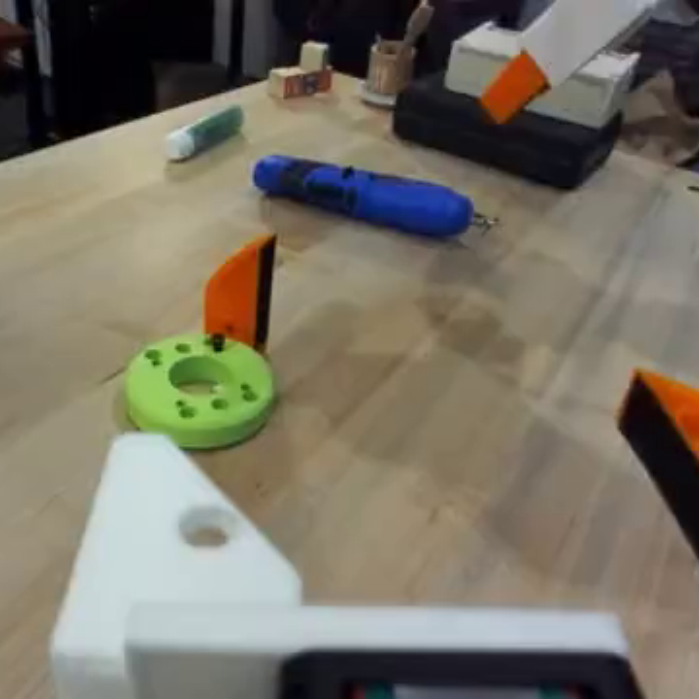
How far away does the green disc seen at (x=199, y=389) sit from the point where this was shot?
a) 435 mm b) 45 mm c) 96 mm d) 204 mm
a
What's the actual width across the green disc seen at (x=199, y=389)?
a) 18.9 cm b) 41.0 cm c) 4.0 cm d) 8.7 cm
d
